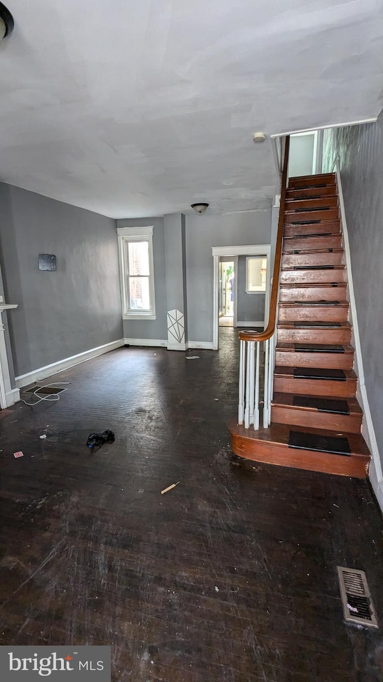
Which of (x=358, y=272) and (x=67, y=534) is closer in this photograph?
(x=67, y=534)

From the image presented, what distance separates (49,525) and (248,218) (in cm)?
551

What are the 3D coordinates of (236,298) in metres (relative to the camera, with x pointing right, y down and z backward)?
(1.34, -1.27, -9.25)

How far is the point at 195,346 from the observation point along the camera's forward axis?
652 centimetres

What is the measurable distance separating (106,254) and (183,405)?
3918 mm

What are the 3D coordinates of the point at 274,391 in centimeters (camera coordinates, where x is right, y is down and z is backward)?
(78, 48, -288)

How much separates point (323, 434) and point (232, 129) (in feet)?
8.61

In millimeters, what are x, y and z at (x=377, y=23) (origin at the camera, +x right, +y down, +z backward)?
(918, -1563, -1510)

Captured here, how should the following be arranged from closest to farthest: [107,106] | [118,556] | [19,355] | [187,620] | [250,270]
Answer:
[187,620], [118,556], [107,106], [19,355], [250,270]

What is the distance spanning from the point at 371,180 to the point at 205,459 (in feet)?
8.58

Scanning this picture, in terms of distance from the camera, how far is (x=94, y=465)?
2.47 meters

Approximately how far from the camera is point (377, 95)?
2129 millimetres

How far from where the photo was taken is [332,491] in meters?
2.09

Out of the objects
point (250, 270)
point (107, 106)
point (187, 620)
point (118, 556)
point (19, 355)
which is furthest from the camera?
point (250, 270)

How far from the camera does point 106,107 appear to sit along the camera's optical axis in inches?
85.8

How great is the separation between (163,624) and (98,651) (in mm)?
265

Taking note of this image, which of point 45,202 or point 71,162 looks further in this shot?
point 45,202

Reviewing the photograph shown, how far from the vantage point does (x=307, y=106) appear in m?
2.28

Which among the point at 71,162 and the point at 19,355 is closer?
the point at 71,162

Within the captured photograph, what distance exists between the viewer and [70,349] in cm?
528

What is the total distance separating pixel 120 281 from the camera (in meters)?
6.67

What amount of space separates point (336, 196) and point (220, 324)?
18.5 ft

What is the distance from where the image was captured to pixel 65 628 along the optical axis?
1.29 metres
